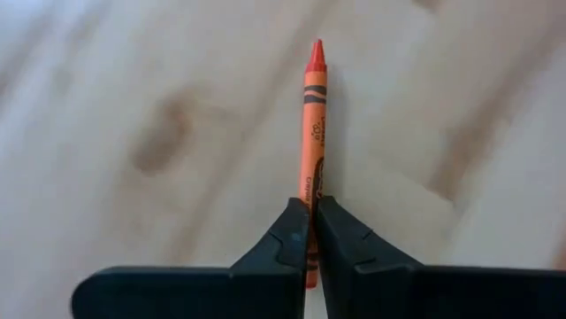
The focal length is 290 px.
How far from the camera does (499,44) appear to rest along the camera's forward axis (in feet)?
0.372

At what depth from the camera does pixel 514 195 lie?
4.34 inches

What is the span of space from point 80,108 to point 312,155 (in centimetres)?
9.4

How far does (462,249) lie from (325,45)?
0.314ft

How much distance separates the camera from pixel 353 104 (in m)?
0.113

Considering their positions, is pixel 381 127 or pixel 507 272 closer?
pixel 507 272

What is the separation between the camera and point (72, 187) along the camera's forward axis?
11.2cm

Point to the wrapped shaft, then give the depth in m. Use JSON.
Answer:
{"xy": [314, 190], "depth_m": 0.102}

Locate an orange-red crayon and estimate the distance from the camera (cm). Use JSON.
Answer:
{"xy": [314, 116], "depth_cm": 10.3}

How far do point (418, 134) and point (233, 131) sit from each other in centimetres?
7.3

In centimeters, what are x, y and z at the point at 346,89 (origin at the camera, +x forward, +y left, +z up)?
(11.3, -2.4, 2.8)

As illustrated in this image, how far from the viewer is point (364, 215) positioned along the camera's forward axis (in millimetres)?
111

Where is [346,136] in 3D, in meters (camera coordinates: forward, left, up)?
(0.112, -0.024, 0.010)

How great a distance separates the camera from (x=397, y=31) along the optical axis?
114 millimetres

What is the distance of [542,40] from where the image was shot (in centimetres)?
11.3

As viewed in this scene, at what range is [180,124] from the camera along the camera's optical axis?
0.113 metres

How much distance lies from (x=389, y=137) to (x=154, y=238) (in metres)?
0.100

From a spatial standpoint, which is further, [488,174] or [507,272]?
[488,174]
